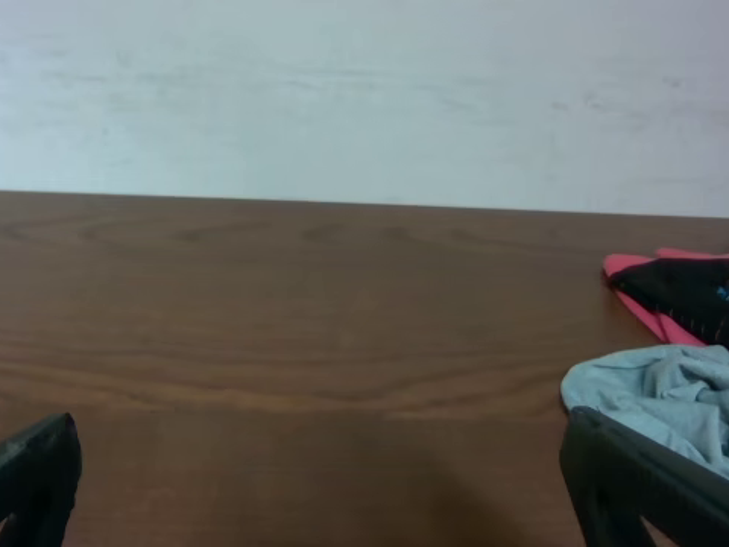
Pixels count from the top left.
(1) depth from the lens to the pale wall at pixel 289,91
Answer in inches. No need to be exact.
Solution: It's about 21 in away.
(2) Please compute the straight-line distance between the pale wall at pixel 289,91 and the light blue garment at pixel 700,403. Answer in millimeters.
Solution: They're about 460 mm apart.
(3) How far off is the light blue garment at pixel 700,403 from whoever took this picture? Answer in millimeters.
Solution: It's roughly 307 mm from the lens.
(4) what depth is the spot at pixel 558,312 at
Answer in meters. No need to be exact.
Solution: It's about 0.45 m away.
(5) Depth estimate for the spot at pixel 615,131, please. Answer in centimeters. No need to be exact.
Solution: Approximately 60 cm.
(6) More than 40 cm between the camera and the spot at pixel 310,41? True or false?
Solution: True
